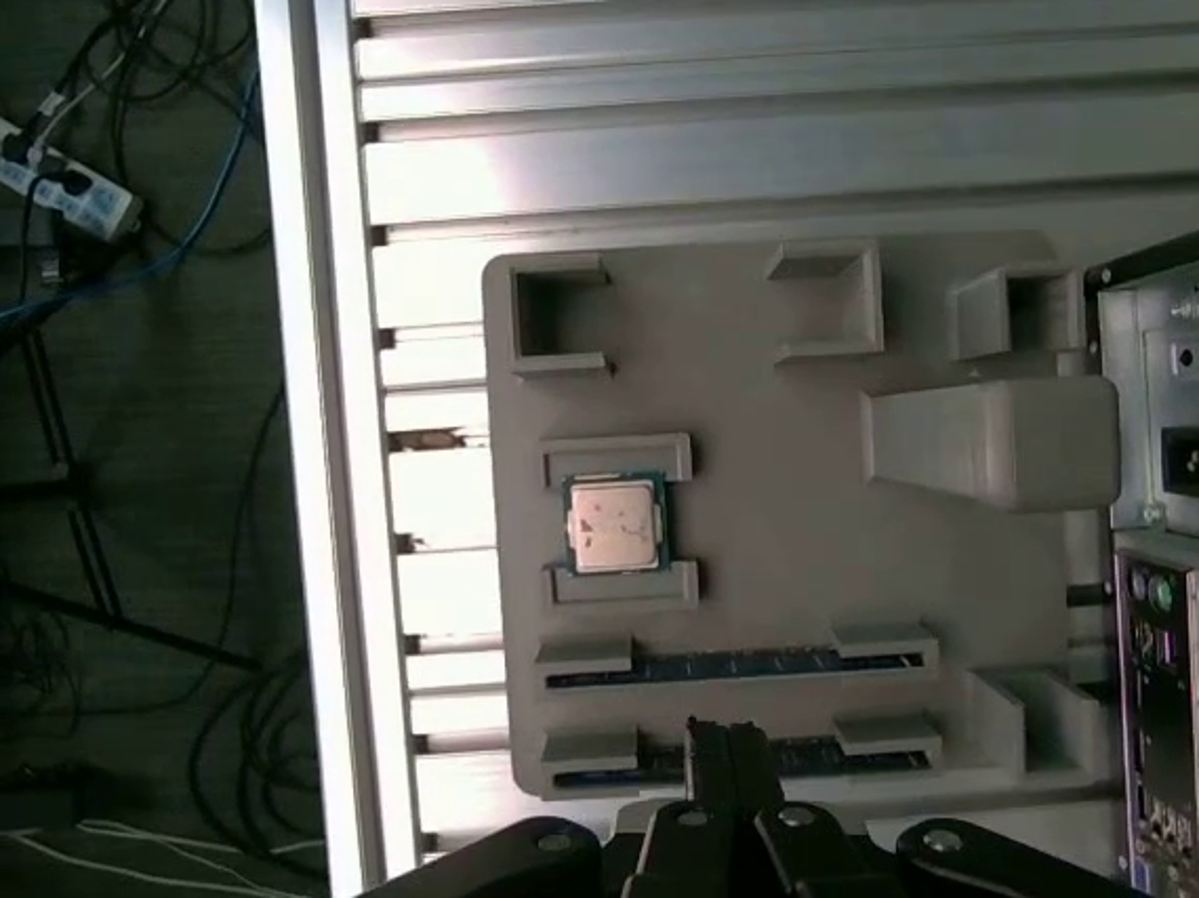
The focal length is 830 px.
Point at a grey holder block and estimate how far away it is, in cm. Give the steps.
Pixel: (1025, 442)
Endpoints: (990, 383), (990, 503)
Size in the image = 503 − 383 = 120 px
Physical size ≈ 2.7 cm
Depth = focal length × physical size ÷ size in the image = 830 × 2.7 ÷ 120 = 18.7 cm
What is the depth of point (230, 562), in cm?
115.8
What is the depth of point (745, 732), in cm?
15.0
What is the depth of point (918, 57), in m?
0.321
